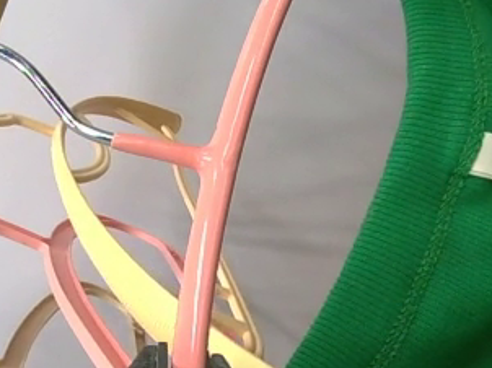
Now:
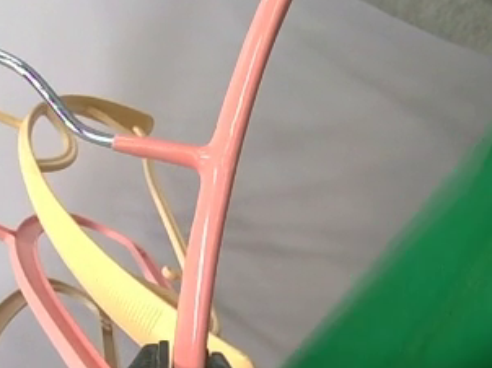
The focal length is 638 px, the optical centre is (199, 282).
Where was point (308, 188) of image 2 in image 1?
[339, 185]
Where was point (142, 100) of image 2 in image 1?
[172, 99]
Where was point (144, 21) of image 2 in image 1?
[170, 21]
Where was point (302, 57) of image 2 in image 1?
[331, 52]
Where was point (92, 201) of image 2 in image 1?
[120, 203]
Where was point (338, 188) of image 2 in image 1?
[369, 184]
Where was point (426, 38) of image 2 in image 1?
hidden
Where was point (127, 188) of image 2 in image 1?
[156, 189]
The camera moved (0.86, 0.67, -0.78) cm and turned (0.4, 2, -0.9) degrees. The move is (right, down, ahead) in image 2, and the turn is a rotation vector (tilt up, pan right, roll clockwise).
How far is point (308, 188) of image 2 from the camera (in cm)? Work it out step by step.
In image 1: (339, 185)
Lens distortion: small
Without the rotation = (339, 185) rotated by (-0.4, -2, 0.9) degrees = (317, 192)
Disparity in x = 317 - 308 = 9 px, too small to triangulate
Depth by eye ≈ 71.4 cm
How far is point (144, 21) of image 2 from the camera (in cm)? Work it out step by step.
In image 1: (170, 21)
Lens distortion: small
Without the rotation = (170, 21) rotated by (-0.4, -2, 0.9) degrees = (152, 25)
Disparity in x = 152 - 144 = 8 px, too small to triangulate
Depth by eye ≈ 63.3 cm
